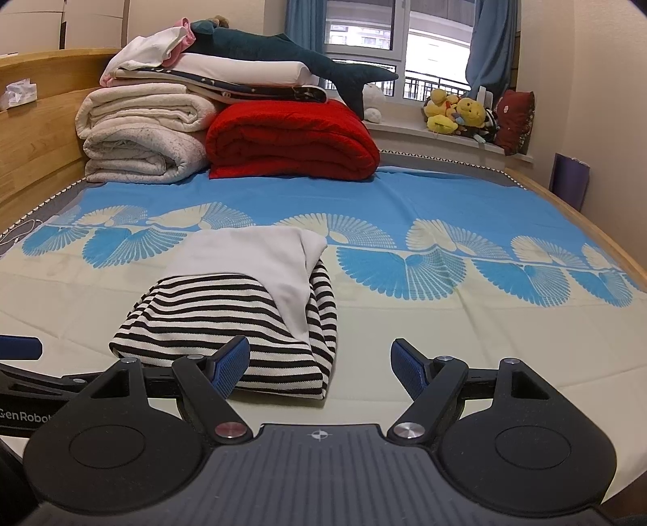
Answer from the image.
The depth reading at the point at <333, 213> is 29.0 inches.
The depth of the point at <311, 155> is 35.9 inches.
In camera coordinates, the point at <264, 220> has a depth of 27.1 inches.
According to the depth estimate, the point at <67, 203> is 29.6 inches from the camera.
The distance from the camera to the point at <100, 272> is 18.7 inches.
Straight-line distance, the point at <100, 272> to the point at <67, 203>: 22.6 inches.
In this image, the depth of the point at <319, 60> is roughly 35.7 inches.
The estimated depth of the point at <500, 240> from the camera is 26.7 inches.
